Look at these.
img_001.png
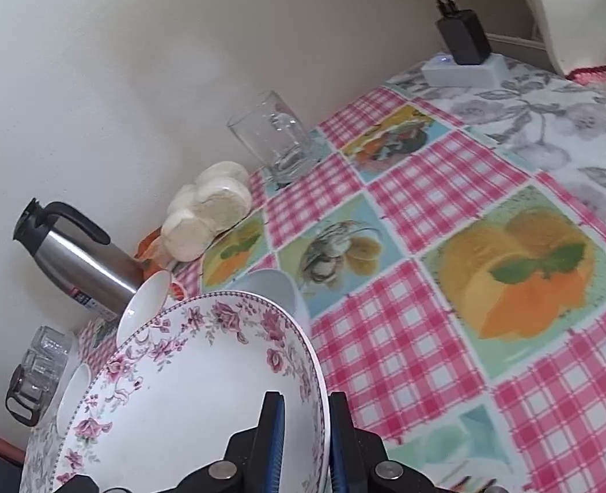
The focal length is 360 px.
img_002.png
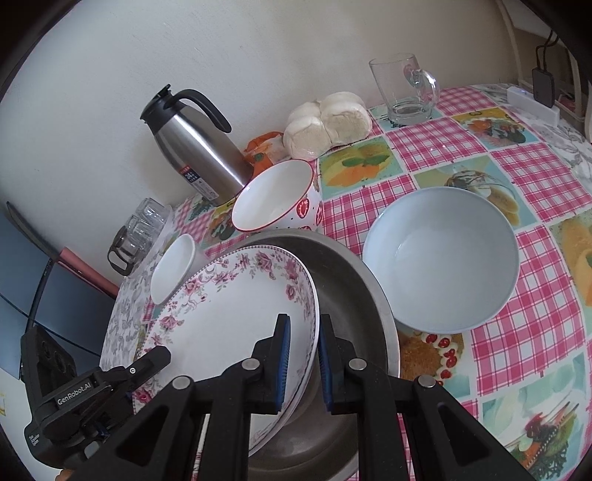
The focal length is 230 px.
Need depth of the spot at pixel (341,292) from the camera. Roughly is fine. 0.17 metres.
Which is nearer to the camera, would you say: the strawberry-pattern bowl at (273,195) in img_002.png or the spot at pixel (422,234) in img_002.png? The spot at pixel (422,234) in img_002.png.
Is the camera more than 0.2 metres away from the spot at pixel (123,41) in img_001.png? Yes.
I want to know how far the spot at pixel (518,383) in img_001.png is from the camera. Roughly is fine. 0.16 metres.
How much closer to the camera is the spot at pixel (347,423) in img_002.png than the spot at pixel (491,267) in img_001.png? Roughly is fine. 0.10 metres.
